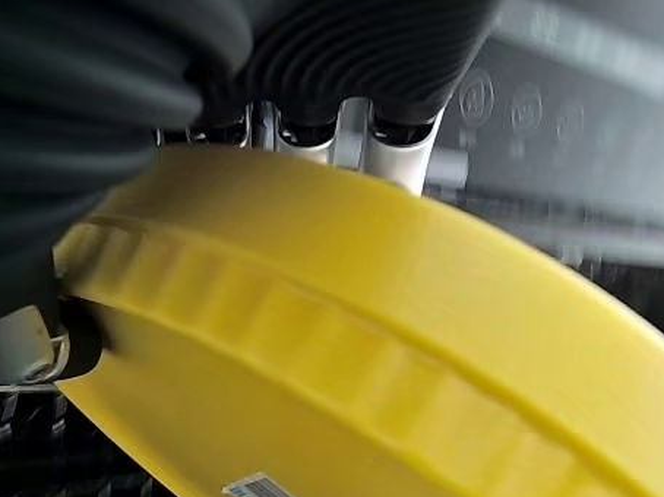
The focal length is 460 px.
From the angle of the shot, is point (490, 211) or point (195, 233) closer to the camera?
point (195, 233)

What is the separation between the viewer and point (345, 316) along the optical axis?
0.231ft

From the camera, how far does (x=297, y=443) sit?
4.32 inches

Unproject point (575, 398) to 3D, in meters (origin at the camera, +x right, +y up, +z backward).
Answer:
(0.033, -0.021, -0.068)

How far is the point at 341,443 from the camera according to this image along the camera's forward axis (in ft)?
0.333

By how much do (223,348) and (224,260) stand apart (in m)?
0.015

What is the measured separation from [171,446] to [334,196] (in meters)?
0.131

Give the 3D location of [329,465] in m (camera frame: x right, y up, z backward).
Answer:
(0.000, -0.053, -0.110)

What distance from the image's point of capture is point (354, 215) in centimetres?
7.8

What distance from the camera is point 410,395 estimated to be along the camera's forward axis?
6.8cm

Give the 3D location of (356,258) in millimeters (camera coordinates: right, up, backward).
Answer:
(4, -2, -73)

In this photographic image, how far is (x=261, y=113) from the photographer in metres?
0.123

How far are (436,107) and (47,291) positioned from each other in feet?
0.272

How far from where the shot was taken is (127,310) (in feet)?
0.259

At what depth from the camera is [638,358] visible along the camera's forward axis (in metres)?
0.076

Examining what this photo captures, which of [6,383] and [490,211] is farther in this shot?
[490,211]

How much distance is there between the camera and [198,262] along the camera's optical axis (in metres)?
0.076

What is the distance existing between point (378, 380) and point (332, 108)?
61 millimetres

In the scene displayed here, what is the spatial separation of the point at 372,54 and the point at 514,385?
0.055 metres

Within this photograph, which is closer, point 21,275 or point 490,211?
point 21,275

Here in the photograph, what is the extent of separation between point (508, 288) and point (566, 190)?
22.9 cm
